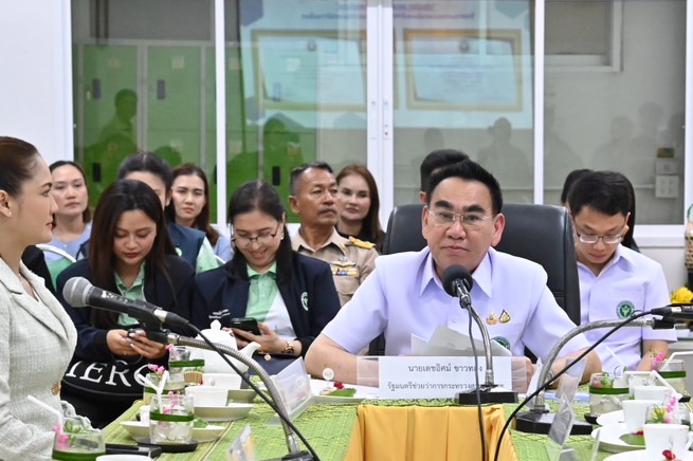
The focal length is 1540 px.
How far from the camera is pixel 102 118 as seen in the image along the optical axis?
8.05 meters

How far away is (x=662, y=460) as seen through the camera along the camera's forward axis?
8.26 ft

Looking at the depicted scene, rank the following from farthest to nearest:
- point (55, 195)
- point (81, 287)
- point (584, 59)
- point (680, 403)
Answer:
point (584, 59) > point (55, 195) > point (680, 403) > point (81, 287)

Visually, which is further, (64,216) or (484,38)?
(484,38)

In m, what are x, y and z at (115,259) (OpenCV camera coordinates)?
(-0.70, 0.09, 4.77)

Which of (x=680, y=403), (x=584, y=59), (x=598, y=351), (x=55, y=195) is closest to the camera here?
(x=680, y=403)

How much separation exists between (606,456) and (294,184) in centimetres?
370

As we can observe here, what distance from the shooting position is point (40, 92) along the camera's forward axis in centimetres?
793

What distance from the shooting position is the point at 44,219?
11.0ft

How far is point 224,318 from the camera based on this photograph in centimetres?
477

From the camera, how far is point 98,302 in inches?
89.5

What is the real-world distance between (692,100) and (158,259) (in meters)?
3.83

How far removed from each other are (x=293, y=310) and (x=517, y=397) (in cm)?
161

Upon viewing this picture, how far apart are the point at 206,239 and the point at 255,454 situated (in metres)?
3.91

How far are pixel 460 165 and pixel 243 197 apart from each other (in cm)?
129

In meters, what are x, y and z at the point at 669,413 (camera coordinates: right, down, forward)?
(0.62, 0.35, 2.90)

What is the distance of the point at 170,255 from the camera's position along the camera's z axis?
4.94 metres

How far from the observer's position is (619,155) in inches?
312

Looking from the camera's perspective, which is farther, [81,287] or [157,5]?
[157,5]

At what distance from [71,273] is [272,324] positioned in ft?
2.17

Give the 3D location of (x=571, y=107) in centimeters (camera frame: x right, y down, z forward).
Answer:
(116, -63, 793)

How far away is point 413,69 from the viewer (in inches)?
313

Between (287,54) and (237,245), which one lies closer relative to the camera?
(237,245)
